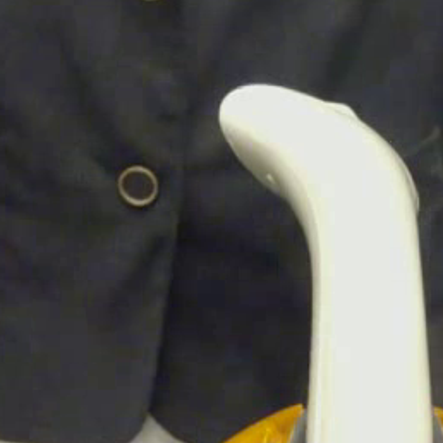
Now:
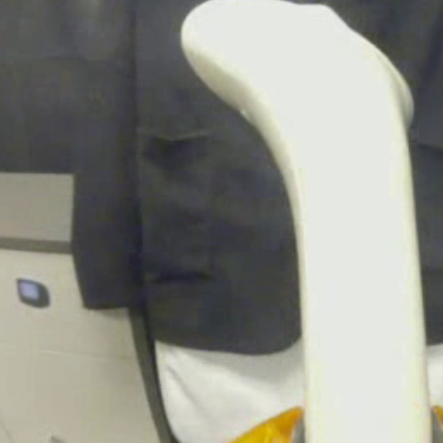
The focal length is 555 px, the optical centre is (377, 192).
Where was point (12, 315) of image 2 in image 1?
out of view
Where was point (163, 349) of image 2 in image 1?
out of view
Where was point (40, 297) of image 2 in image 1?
out of view
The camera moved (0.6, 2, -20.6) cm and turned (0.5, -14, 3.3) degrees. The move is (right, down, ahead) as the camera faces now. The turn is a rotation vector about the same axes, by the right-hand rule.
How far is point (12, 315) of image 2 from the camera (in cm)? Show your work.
Same point in image 1: out of view, so can't triangulate
Depth by eye ≈ 52.9 cm
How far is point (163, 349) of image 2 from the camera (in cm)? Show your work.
Same point in image 1: out of view, so can't triangulate
Depth by eye ≈ 52.6 cm
